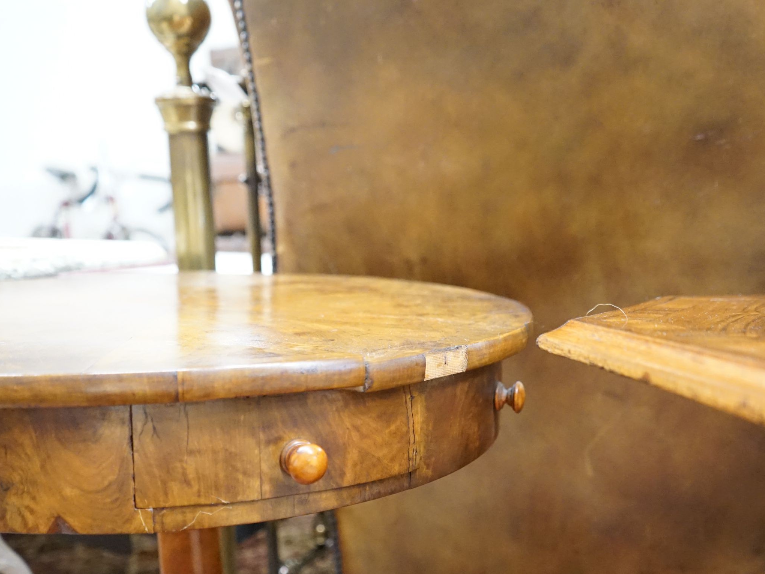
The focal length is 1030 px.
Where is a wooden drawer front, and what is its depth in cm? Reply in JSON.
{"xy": [259, 440], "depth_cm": 75.0}
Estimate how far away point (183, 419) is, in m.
0.735
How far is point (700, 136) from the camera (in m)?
1.032
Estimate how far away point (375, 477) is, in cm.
79.9
